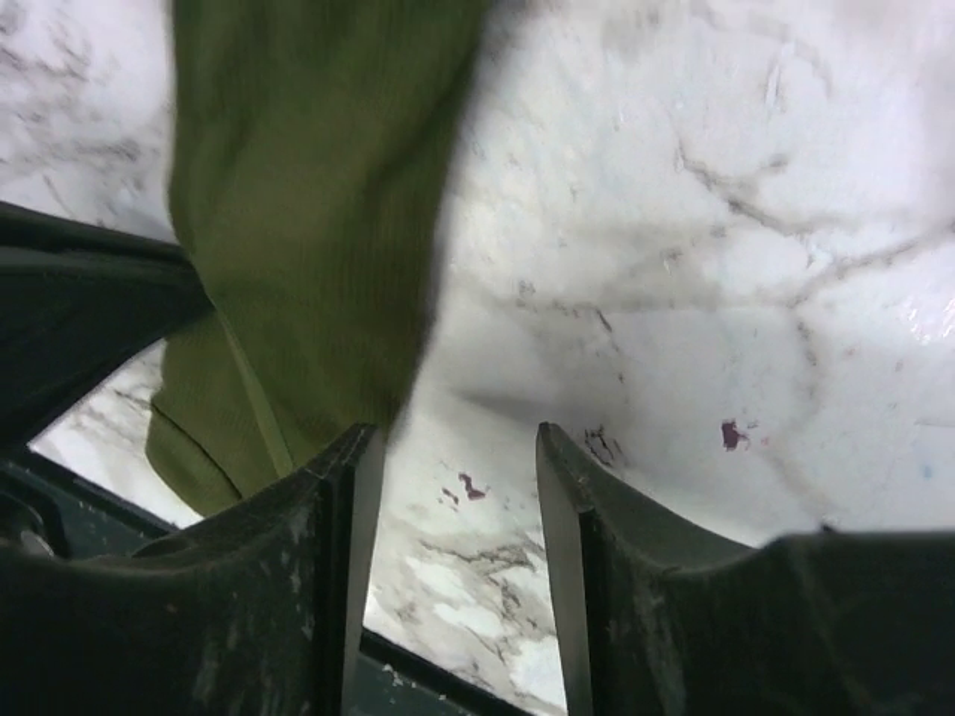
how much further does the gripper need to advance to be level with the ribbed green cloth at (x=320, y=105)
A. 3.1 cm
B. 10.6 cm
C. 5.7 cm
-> C
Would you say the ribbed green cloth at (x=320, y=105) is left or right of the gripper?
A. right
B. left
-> B
